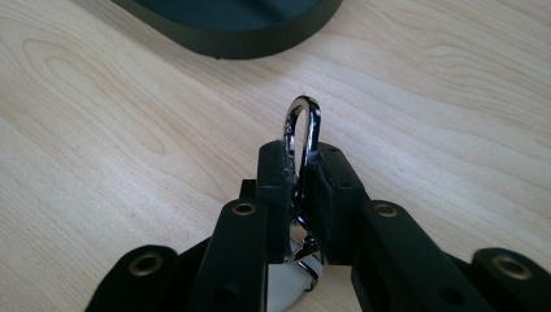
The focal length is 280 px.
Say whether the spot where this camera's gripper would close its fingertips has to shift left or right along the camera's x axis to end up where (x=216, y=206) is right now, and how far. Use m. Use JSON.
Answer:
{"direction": "left", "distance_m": 0.043}

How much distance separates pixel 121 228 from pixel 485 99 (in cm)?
23.0

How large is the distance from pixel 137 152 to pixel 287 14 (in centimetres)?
12.8

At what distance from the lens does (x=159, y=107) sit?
175 mm

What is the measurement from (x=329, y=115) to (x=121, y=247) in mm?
144

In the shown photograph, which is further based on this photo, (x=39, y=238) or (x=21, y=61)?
(x=21, y=61)

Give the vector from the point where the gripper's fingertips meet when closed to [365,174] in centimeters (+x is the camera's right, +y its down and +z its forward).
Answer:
(4.4, 0.5, 5.2)

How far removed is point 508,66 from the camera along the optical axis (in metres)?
0.174

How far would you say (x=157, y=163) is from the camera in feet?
0.554

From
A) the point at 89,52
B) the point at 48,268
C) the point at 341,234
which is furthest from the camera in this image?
the point at 89,52

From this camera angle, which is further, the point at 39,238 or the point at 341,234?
the point at 39,238

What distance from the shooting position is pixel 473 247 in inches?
6.14

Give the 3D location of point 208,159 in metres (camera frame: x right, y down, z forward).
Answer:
(-0.040, 0.002, 0.168)

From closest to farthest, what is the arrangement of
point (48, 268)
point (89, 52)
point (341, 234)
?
point (341, 234) < point (48, 268) < point (89, 52)

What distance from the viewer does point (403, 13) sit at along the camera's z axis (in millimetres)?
182

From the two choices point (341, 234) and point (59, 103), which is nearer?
point (341, 234)

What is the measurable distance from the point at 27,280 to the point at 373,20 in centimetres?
25.9

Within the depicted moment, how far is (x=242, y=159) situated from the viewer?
0.168m

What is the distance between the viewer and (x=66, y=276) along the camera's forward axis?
159 millimetres

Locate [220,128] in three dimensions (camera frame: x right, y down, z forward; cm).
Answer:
(-3.3, -1.7, 17.2)

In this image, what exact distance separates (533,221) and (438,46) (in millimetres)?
116

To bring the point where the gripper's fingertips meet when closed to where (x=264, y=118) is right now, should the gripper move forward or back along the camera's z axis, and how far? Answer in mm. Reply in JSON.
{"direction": "forward", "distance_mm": 60}

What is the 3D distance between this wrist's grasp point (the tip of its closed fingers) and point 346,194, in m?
0.041

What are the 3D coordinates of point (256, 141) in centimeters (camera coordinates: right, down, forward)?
(-1.1, -0.9, 17.0)

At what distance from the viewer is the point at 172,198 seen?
165 mm

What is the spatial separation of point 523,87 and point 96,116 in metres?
0.263

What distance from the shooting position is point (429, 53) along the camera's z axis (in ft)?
0.580
